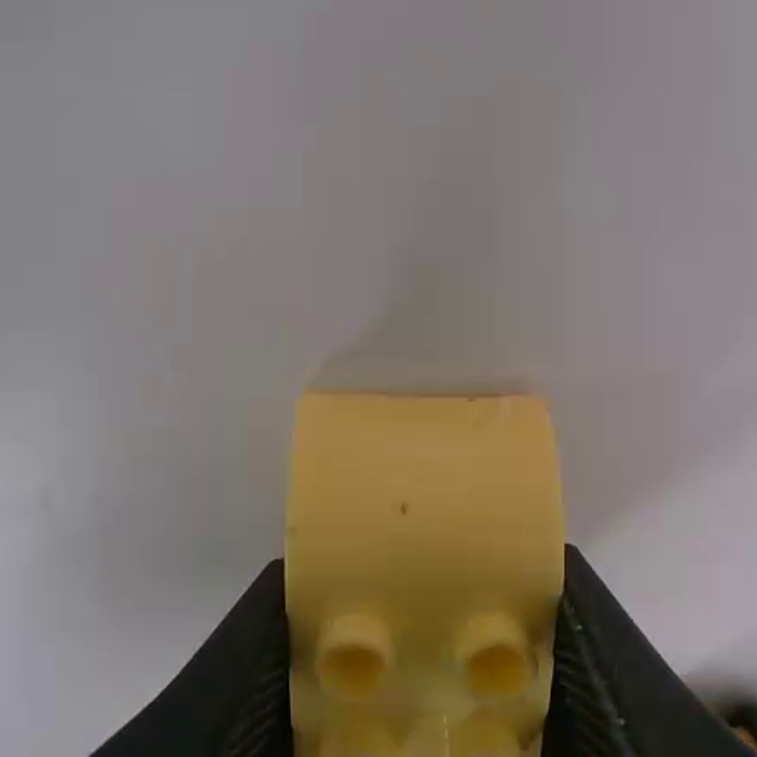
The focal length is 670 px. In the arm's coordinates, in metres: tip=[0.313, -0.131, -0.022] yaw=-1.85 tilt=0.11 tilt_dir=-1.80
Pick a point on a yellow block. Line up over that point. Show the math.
Yellow block: pixel (424, 491)
Going straight down, the gripper lands at: (403, 594)
Error right in the image ≈ 0.003 m
Error up in the image ≈ 0.024 m
Image right, in the arm's axes = (cos(yaw), sin(yaw)) = (cos(-1.85), sin(-1.85)) = (-0.276, -0.961)
Image up, in the arm's axes = (-sin(yaw), cos(yaw)) = (0.961, -0.276)
Move = error right × image right + error up × image up = 0.003 × (-0.276, -0.961) + 0.024 × (0.961, -0.276) = (0.022, -0.010) m
New position = tip + move = (0.313, -0.131) + (0.022, -0.010) = (0.335, -0.141) m
Distance to move = √(0.022² + (-0.010)²) = 0.024 m
Lined up already (within 0.02 m)? 0.024 ≥ 0.02, so no
